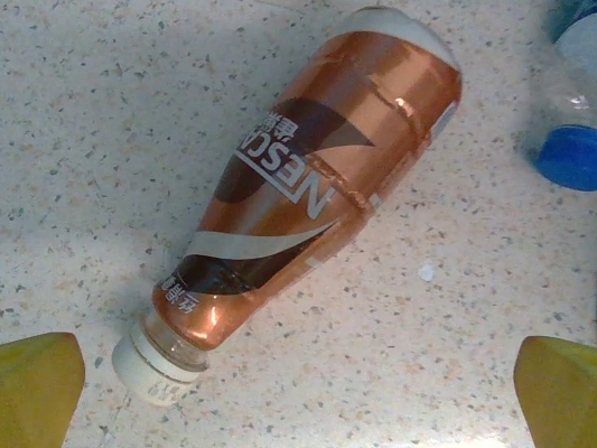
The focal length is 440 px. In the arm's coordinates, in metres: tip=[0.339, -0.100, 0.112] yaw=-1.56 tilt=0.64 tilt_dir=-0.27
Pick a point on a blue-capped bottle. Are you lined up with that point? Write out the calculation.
Blue-capped bottle: at (596, 80)
Going straight down, the gripper lands at: (253, 310)
Error right in the picture ≈ 0.153 m
Error up in the picture ≈ 0.103 m
Picture right, in the arm's axes = (cos(yaw), sin(yaw)) = (cos(-1.56), sin(-1.56)) = (0.011, -1.000)
Picture up, in the arm's axes = (-sin(yaw), cos(yaw)) = (1.000, 0.011)
Move = error right × picture right + error up × picture up = 0.153 × (0.011, -1.000) + 0.103 × (1.000, 0.011) = (0.105, -0.152) m
New position = tip + move = (0.339, -0.100) + (0.105, -0.152) = (0.444, -0.252) m
Distance to move = √(0.105² + (-0.152)²) = 0.185 m
Lined up (within 0.02 m)? 0.185 ≥ 0.02, so no
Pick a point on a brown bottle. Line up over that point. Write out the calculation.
Brown bottle: at (305, 180)
Going straight down, the gripper lands at: (253, 310)
Error right in the picture ≈ 0.012 m
Error up in the picture ≈ 0.048 m
Picture right, in the arm's axes = (cos(yaw), sin(yaw)) = (cos(-1.56), sin(-1.56)) = (0.011, -1.000)
Picture up, in the arm's axes = (-sin(yaw), cos(yaw)) = (1.000, 0.011)
Move = error right × picture right + error up × picture up = 0.012 × (0.011, -1.000) + 0.048 × (1.000, 0.011) = (0.048, -0.011) m
New position = tip + move = (0.339, -0.100) + (0.048, -0.011) = (0.387, -0.111) m
Distance to move = √(0.048² + (-0.011)²) = 0.049 m
Lined up to begin with (within 0.02 m)? 0.049 ≥ 0.02, so no
